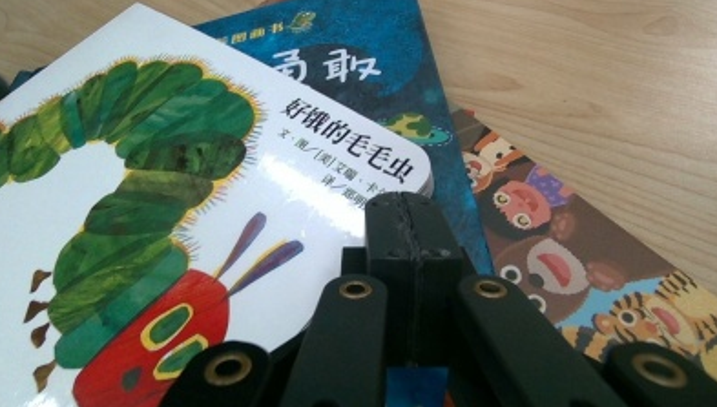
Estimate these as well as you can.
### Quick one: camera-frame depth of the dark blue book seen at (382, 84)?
Close to 14.9 cm.

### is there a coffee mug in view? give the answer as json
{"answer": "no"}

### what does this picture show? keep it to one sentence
a black gripper is over a few overlapping picture books on a wooden surface, with a green and red caterpillar on the top one.

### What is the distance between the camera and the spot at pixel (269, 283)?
Close to 10.4 cm.

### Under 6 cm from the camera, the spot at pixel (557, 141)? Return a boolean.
false

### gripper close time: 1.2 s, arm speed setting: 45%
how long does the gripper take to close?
it takes 1.2 s

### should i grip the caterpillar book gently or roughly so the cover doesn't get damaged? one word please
gently

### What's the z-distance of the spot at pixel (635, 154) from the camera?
Looks like 14.3 cm.

